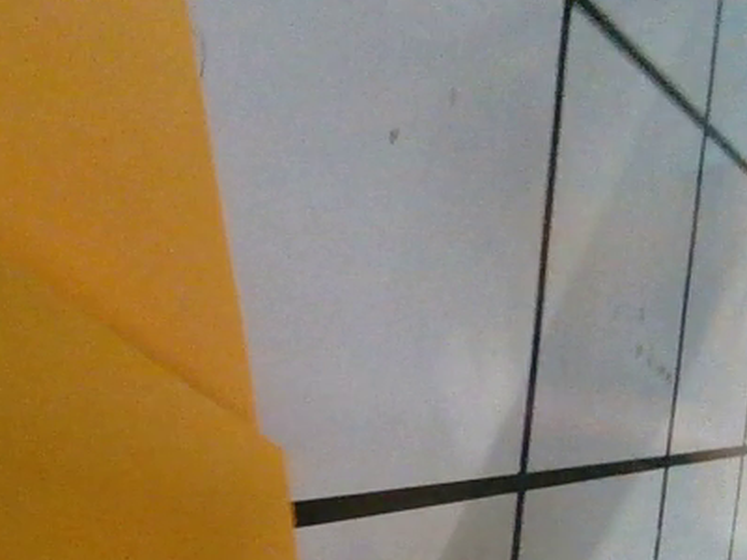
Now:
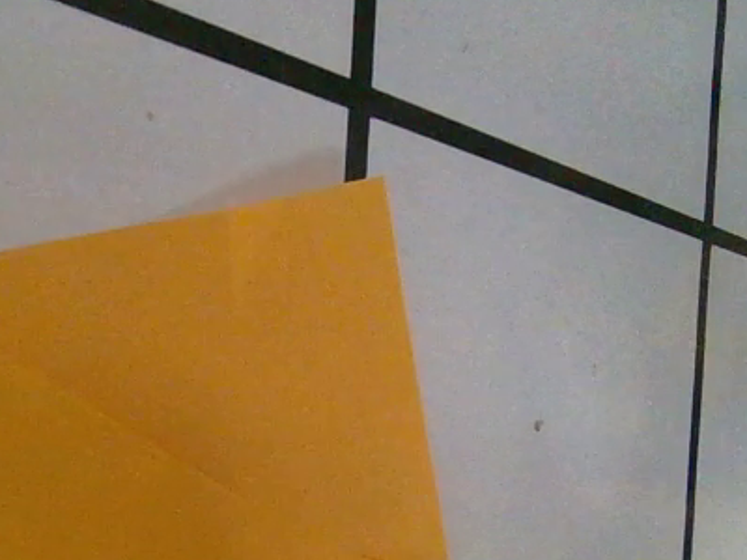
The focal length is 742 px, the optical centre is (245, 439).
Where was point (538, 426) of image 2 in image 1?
[389, 140]
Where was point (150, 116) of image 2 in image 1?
out of view
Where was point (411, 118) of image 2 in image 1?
out of view
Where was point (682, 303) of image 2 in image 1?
[539, 58]
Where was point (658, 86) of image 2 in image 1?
out of view
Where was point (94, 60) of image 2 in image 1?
out of view
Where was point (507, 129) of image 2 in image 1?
out of view
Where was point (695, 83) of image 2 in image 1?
out of view
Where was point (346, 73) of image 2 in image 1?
out of view
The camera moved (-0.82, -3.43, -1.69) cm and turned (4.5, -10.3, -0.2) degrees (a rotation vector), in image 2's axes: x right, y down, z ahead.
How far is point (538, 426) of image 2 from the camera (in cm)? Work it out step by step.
Match in image 1: (389, 140)
Lens distortion: small
Corrected for the turn = (389, 140) rotated by (-4.5, 10.3, 0.2) degrees = (529, 193)
Disparity in y = 193 - 426 = -233 px
Pixels from centre = 193 - 439 = -246 px
Depth = (focal length * move down - pixels from centre * move ahead) / disparity = (742 * (-3.43) - (-246) * (-1.69)) / (-233) = (-2545.06 - 415.74) / (-233) = -2960.8 / (-233) = 12.7 cm
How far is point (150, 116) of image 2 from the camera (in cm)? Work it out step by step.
Match in image 1: out of view, so can't triangulate
Depth by eye ≈ 8.4 cm
